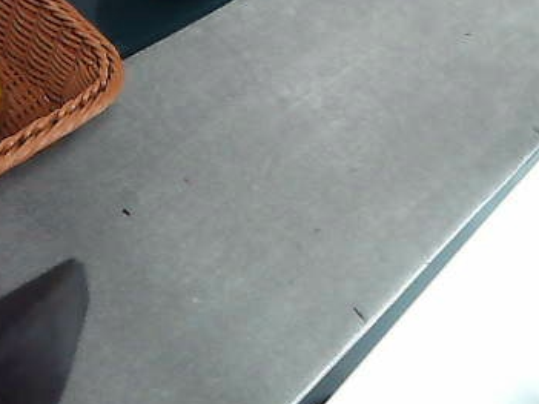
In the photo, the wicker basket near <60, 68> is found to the left of the gripper.
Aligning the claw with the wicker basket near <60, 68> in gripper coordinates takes 17.3 centimetres to the left and 6.1 centimetres down.
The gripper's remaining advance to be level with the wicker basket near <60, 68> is 31.9 centimetres.
